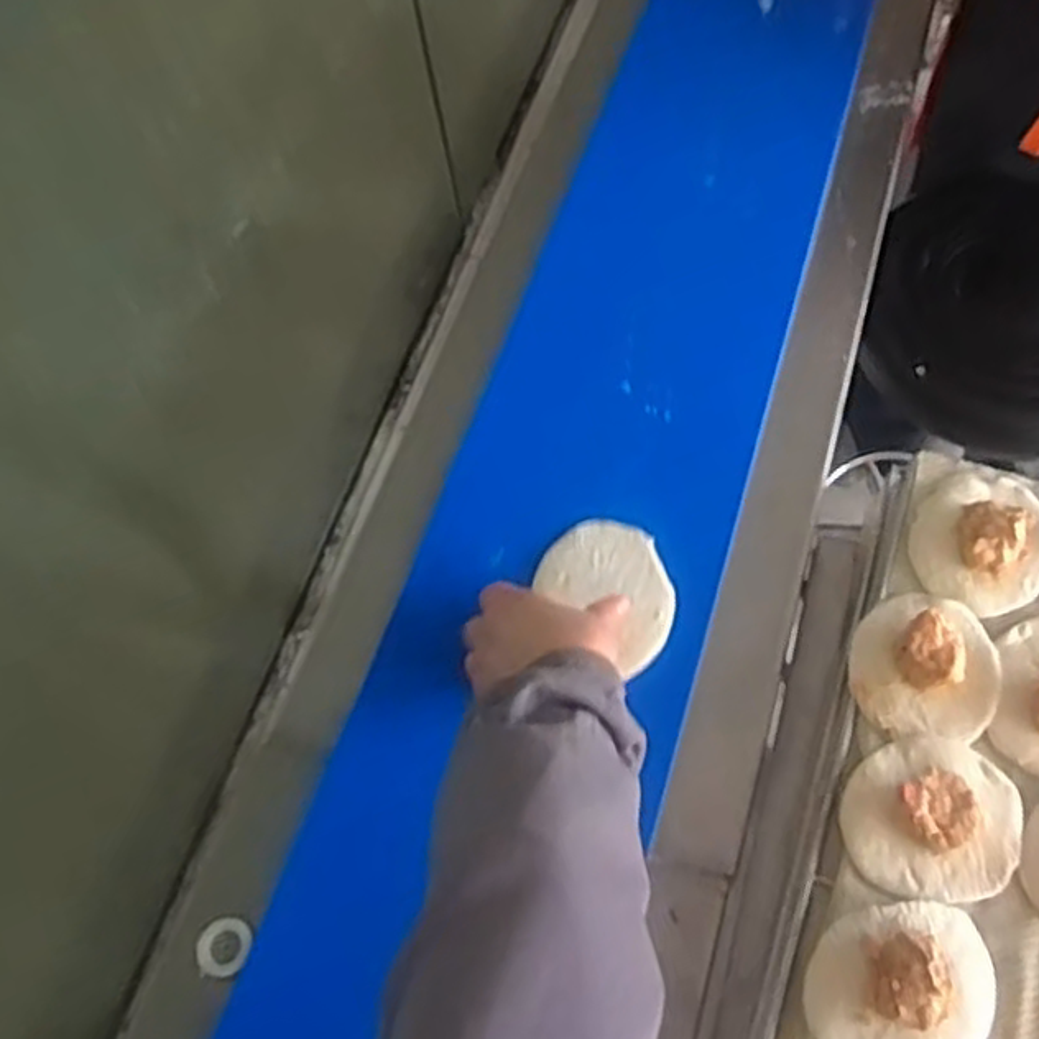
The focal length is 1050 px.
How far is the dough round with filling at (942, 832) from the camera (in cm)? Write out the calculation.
Edge pixels: (838, 821), (1023, 821)
Real span ≈ 10.4 cm
Span in pixels = 1023 - 838 = 185 px
Depth = focal length * real span / span in pixels = 1050 * 10.4 / 185 = 59.0 cm
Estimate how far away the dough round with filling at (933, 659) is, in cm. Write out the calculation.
Edge pixels: (847, 668), (1001, 668)
Real span ≈ 9.4 cm
Span in pixels = 1001 - 847 = 154 px
Depth = focal length * real span / span in pixels = 1050 * 9.4 / 154 = 64.1 cm
